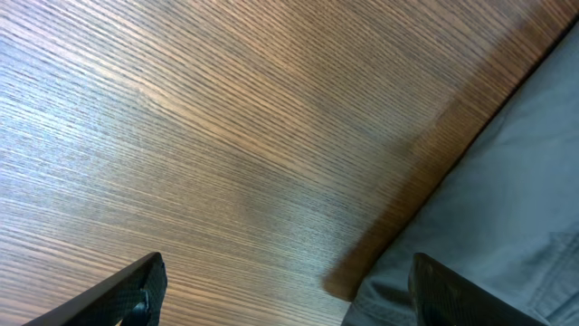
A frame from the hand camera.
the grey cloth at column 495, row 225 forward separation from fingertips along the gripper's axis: 4.7 inches
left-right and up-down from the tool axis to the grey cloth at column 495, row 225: 6.5 inches right and 2.9 inches down
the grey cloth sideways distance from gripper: 6.5 inches right
